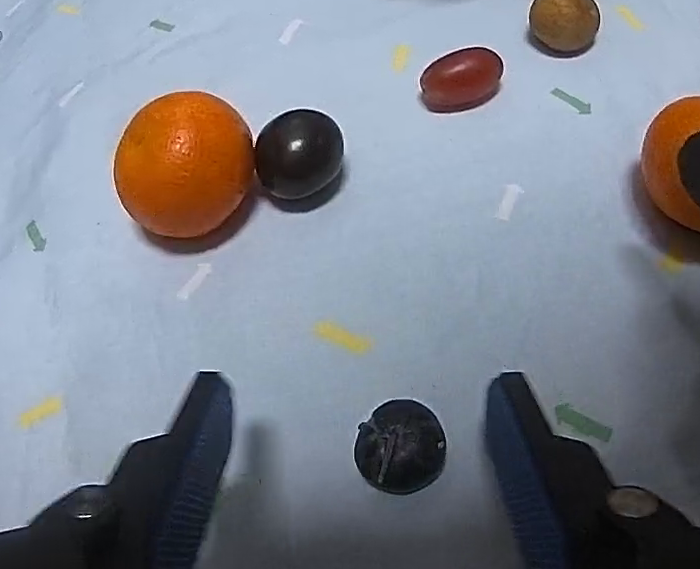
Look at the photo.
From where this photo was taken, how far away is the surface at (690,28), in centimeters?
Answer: It's about 20.5 centimeters away.
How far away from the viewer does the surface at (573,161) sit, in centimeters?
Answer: Its depth is about 18.2 centimeters.
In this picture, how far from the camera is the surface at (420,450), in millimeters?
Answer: The surface at (420,450) sits about 137 millimeters away.
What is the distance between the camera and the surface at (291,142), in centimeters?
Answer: Around 17.6 centimeters.
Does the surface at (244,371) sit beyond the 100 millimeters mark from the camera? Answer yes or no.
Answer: yes
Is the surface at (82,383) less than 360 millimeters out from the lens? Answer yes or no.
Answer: yes
